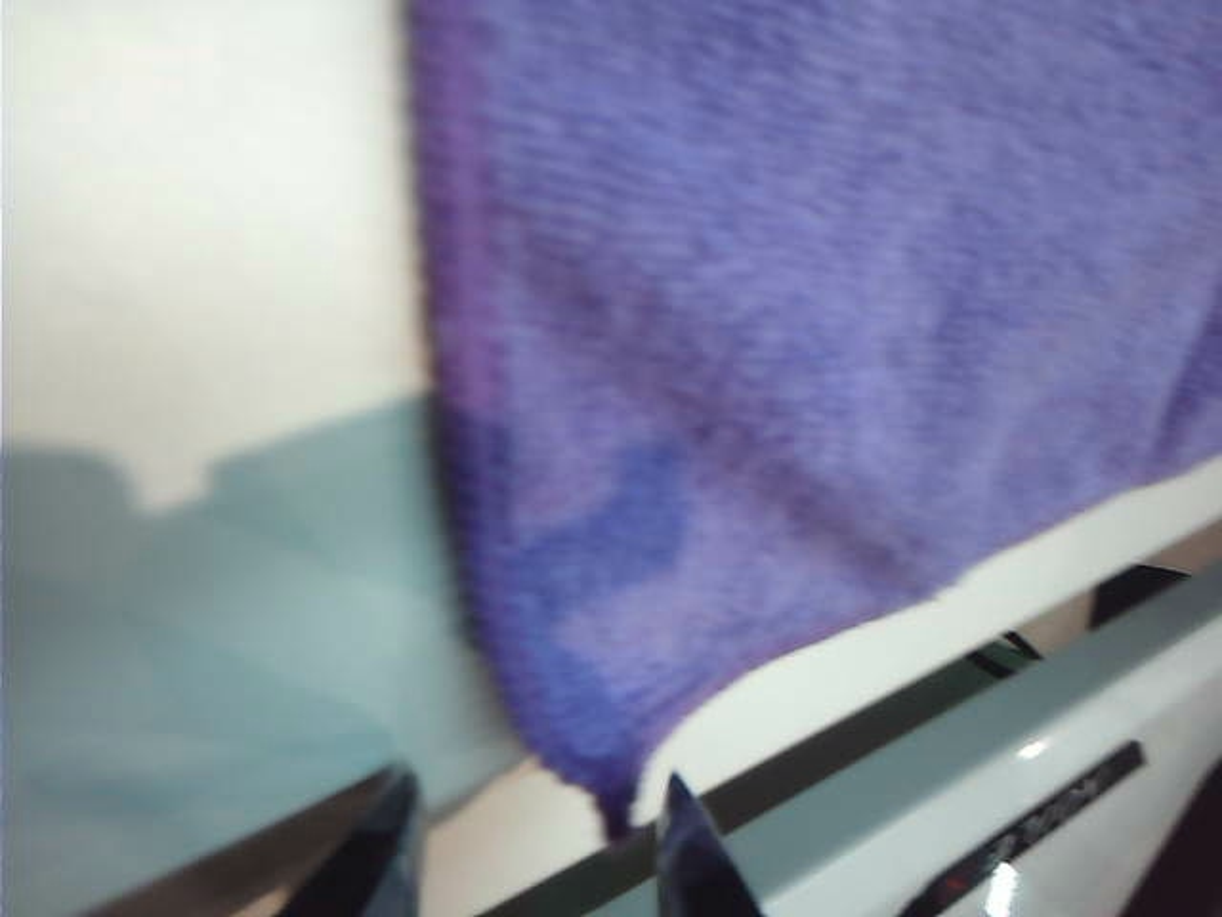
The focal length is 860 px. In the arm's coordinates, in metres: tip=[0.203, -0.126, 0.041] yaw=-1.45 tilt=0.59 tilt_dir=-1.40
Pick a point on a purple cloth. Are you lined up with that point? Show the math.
Purple cloth: at (825, 297)
Where the gripper would land: (473, 707)
Error right in the image ≈ 0.042 m
Error up in the image ≈ 0.049 m
Image right, in the arm's axes = (cos(yaw), sin(yaw)) = (cos(-1.45), sin(-1.45)) = (0.121, -0.993)
Image up, in the arm's axes = (-sin(yaw), cos(yaw)) = (0.993, 0.121)
Move = error right · image right + error up · image up = 0.042 · (0.121, -0.993) + 0.049 · (0.993, 0.121) = (0.054, -0.036) m
Goal = tip + move = (0.203, -0.126) + (0.054, -0.036) = (0.257, -0.162) m
Length of the move = √(0.054² + (-0.036)²) = 0.065 m
Lined up (within 0.02 m)? 0.065 ≥ 0.02, so no
